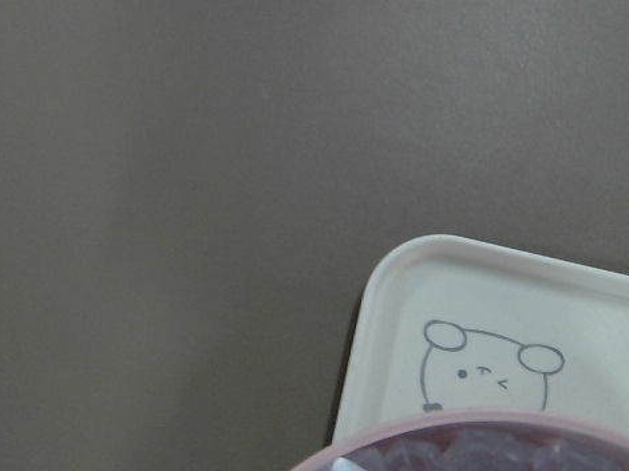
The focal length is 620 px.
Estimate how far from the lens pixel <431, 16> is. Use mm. Close to 300 mm.
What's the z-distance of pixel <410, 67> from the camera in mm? It's about 296 mm away.
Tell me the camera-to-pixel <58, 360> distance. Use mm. About 280 mm from the camera.
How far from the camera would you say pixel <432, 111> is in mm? Depth: 293 mm.
